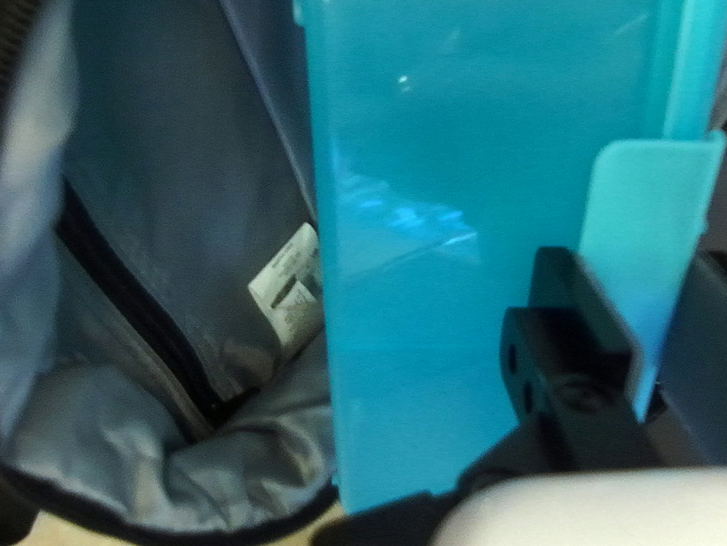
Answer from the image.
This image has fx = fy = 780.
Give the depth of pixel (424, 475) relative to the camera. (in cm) 18.1 cm
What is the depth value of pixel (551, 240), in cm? 15.9 cm
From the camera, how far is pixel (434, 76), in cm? 14.7 cm
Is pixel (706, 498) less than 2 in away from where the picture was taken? no
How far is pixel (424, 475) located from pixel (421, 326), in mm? 41 mm
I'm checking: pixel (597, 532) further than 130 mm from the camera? no
